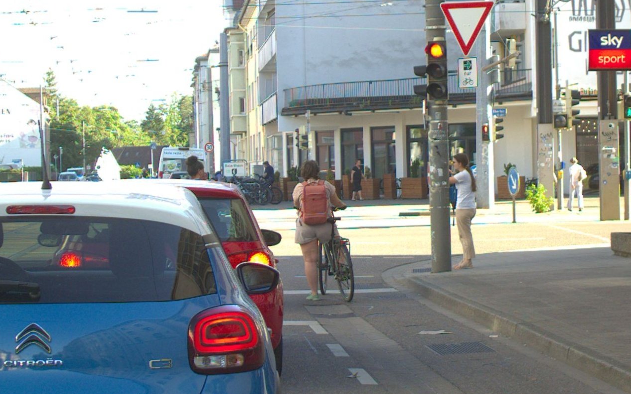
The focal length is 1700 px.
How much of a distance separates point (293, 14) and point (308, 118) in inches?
179

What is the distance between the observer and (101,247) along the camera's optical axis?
18.8 feet

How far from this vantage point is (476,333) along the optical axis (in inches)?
632

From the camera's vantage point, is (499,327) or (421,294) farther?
(421,294)

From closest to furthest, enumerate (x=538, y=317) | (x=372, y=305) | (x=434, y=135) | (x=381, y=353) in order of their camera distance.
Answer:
(x=381, y=353) < (x=538, y=317) < (x=372, y=305) < (x=434, y=135)

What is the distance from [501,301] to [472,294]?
1.06 metres

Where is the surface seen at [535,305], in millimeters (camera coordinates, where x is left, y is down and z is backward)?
(-2199, 1079, -17033)

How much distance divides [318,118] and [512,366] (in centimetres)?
6110

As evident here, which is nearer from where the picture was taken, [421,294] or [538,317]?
[538,317]

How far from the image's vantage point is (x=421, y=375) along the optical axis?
1309 centimetres

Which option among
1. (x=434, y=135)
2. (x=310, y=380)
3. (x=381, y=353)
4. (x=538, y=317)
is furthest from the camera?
(x=434, y=135)

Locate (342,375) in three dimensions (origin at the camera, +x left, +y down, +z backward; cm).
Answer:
(-20, 135, -1296)

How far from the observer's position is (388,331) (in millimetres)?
16637

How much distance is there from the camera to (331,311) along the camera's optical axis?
19279 millimetres

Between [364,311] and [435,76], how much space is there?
55.9m

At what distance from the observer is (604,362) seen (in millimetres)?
12411

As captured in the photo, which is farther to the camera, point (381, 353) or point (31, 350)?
point (381, 353)

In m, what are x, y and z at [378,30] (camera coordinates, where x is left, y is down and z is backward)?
(-2.75, -7.20, -74.07)

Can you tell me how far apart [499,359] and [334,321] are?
4.36 meters

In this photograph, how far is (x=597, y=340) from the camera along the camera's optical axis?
1374 centimetres

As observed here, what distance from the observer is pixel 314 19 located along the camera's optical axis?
243 feet

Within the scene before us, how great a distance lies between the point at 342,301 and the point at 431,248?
10.3 meters

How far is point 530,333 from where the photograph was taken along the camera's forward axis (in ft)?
49.1
